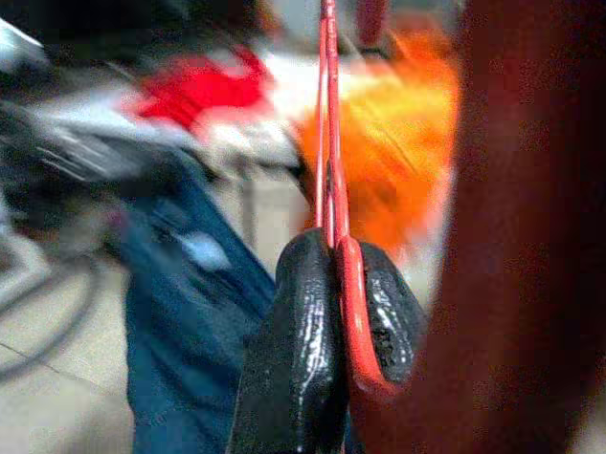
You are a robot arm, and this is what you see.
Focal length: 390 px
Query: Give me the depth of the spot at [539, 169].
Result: Roughly 5.0 centimeters from the viewpoint.
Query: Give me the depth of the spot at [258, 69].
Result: Roughly 87.7 centimeters from the viewpoint.
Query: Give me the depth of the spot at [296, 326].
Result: Roughly 6.2 centimeters from the viewpoint.
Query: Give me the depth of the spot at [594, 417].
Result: Roughly 5.3 centimeters from the viewpoint.
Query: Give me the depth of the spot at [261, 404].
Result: Roughly 5.7 centimeters from the viewpoint.
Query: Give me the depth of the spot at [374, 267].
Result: Roughly 7.2 centimeters from the viewpoint.
